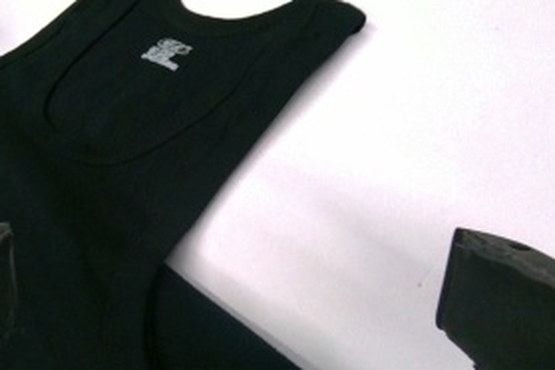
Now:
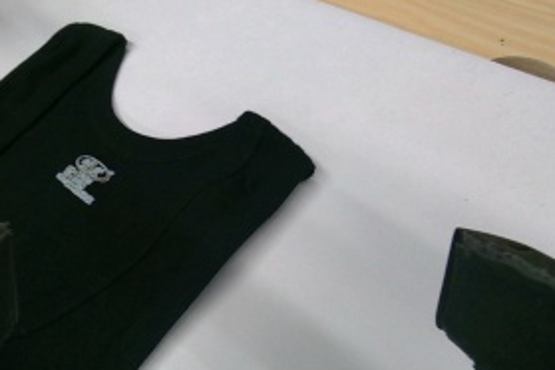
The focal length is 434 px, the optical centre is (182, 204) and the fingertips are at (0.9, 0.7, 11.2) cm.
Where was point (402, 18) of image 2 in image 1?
out of view
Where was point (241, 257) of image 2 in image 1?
[302, 94]
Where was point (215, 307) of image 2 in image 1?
[284, 132]
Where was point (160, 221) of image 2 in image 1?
[237, 73]
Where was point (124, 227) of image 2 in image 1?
[206, 81]
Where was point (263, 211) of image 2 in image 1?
[317, 60]
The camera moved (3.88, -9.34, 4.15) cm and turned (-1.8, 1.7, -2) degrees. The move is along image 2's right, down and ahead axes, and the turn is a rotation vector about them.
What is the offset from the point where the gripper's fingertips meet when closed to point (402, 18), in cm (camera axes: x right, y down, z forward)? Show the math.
Match in image 1: out of view, so can't triangulate
Depth ≈ 28.6 cm
Right of the camera ≈ 14.7 cm
Down from the camera ≈ -12.4 cm
From the fingertips = (right, down, depth) − fingertips = (14.7, -12.4, 28.6) − (0.9, 0.7, 11.2) = (13.8, -13.1, 17.4) cm
Between the fingers? no
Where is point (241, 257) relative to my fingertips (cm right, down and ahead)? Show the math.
Match in image 1: (302, 94)
Lens distortion: small
Without the rotation = (302, 94) rotated by (1.8, -1.7, 2) degrees = (293, 84)
Parallax in y = 84 − 257 = -173 px
Pixels from centre = 84 − 204 = -120 px
Depth = (focal length × move down − pixels from centre × move ahead) ÷ parallax = (434 × (-9.34) − (-120) × 4.15) ÷ (-173) = (-4053.56 − (-498)) ÷ (-173) = -3555.56 ÷ (-173) = 20.6 cm
Right of the camera = (x − centre x) × depth ÷ focal length = (241 − 182) × 20.6 ÷ 434 = 2.8 cm
Down from the camera = (y − centre y) × depth ÷ focal length = (257 − 204) × 20.6 ÷ 434 = 2.5 cm
From the fingertips = (right, down, depth) − fingertips = (2.8, 2.5, 20.6) − (0.9, 0.7, 11.2) = (1.9, 1.8, 9.4) cm
Between the fingers? no
